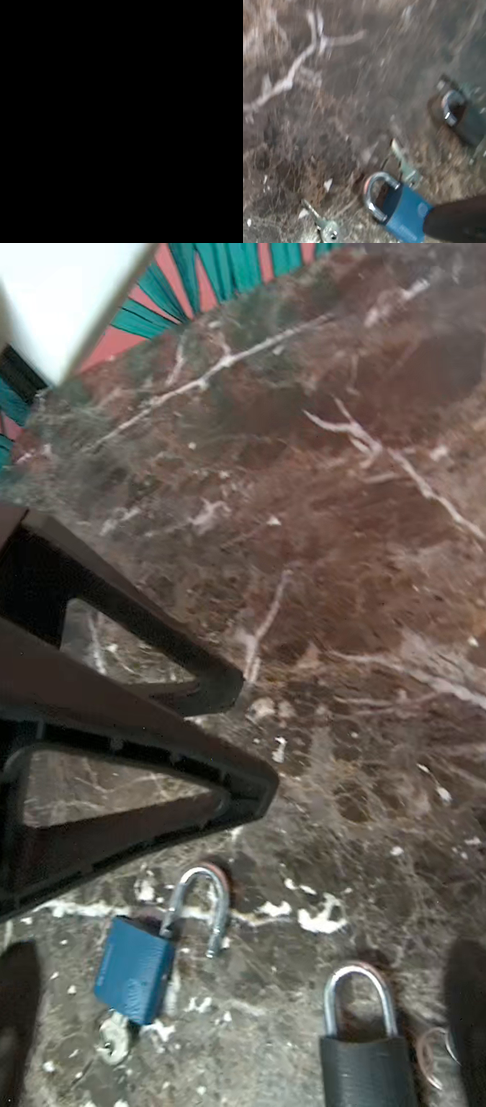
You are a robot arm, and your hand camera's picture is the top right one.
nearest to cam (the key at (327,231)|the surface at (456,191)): The key at (327,231)
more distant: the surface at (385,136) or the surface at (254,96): The surface at (385,136)
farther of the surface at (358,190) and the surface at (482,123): The surface at (482,123)
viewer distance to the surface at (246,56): 18cm
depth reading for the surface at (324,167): 21cm
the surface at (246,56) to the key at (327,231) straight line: 13cm
